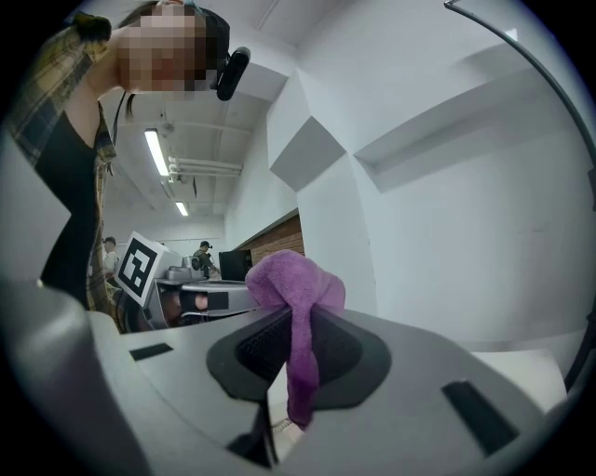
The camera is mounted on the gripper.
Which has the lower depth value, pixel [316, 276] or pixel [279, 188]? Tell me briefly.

Pixel [316, 276] is nearer the lens.

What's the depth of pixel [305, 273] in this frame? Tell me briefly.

Around 4.2 in.

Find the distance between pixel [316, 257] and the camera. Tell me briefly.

Roughly 27.6 in from the viewpoint.

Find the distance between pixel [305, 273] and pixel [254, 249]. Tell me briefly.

Estimated: 90.0 in.

